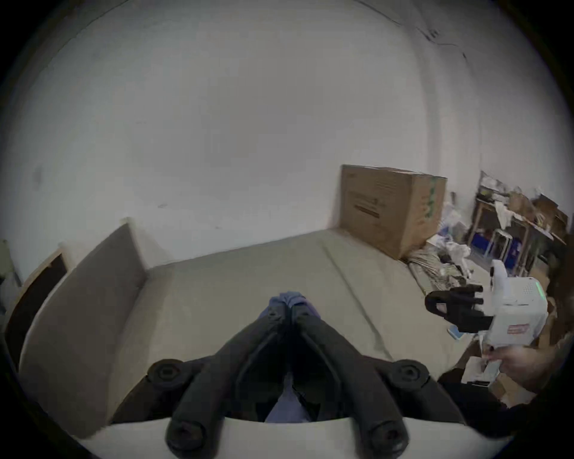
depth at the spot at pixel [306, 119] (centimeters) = 94
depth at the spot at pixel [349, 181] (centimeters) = 113
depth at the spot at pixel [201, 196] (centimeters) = 91
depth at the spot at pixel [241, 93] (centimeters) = 76
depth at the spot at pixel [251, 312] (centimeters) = 63
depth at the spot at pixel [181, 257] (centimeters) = 98
